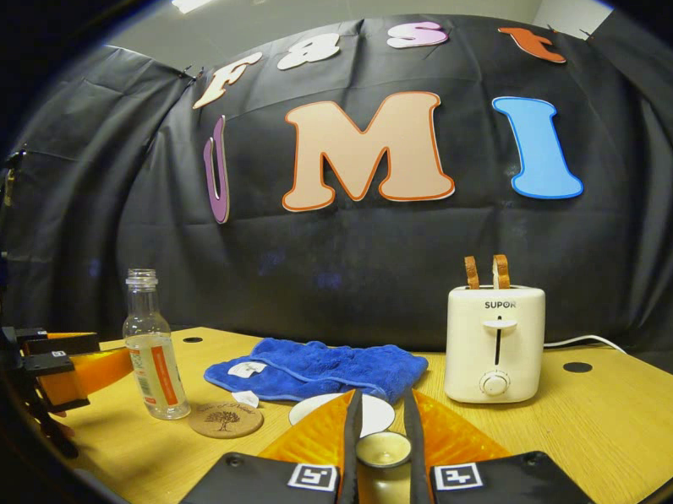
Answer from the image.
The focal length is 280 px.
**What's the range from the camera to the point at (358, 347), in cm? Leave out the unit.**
60.2

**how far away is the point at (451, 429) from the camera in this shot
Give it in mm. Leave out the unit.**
73

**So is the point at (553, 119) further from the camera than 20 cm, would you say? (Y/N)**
Y

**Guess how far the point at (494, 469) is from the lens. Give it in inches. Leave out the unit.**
1.6

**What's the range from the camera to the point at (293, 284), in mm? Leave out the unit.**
637

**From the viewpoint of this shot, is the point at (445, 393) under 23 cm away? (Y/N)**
N

